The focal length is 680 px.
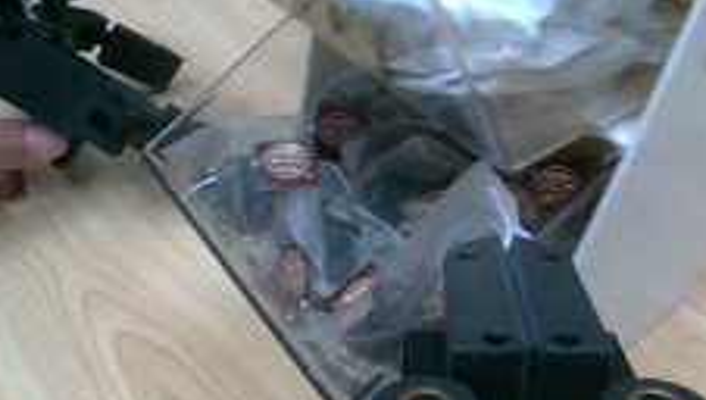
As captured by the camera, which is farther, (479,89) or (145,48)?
(145,48)

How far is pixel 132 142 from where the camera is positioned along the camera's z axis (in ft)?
1.01

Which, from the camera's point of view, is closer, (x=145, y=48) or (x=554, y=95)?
(x=554, y=95)

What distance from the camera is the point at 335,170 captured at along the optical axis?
0.24 meters

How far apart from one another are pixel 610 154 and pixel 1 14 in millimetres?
241

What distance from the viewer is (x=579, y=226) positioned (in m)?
0.18

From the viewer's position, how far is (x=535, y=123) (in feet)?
0.50

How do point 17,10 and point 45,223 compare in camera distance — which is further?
point 45,223

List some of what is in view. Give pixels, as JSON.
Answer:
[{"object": "clear packet", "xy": [460, 214]}]

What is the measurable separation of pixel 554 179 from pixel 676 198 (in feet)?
0.16

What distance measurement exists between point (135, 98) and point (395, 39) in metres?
0.19

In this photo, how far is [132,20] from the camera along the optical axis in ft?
1.58

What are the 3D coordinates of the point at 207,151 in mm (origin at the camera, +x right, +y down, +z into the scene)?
(-52, -17, 260)

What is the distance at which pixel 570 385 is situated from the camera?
77 mm

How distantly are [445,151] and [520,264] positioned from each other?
10.8 cm

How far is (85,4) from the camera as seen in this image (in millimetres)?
497

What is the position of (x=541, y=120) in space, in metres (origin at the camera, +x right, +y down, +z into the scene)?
(0.043, -0.018, 0.153)

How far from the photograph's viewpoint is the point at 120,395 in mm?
263
